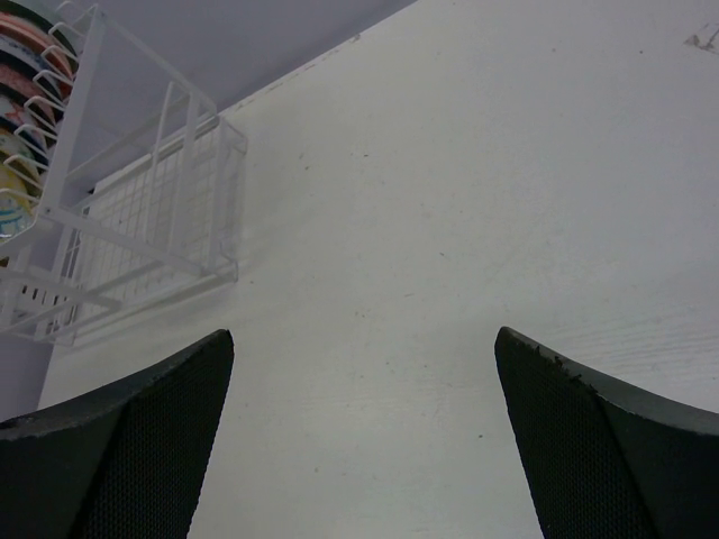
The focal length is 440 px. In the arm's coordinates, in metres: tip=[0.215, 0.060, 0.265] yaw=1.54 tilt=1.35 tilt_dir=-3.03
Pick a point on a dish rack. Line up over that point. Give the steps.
Dish rack: pixel (116, 235)
Where the gripper would land: (537, 414)
Error right in the image ≈ -0.348 m
Error up in the image ≈ 0.178 m
Image right, in the arm's axes = (cos(yaw), sin(yaw)) = (cos(1.54), sin(1.54)) = (0.031, 1.000)
Image up, in the arm's axes = (-sin(yaw), cos(yaw)) = (-1.000, 0.031)
Move = error right * image right + error up * image up = -0.348 * (0.031, 1.000) + 0.178 * (-1.000, 0.031) = (-0.189, -0.342) m
Target = tip + move = (0.215, 0.060) + (-0.189, -0.342) = (0.026, -0.282) m
Distance to move = sqrt((-0.189)^2 + (-0.342)^2) = 0.391 m
Lined up already (within 0.02 m)? 0.391 >= 0.02, so no
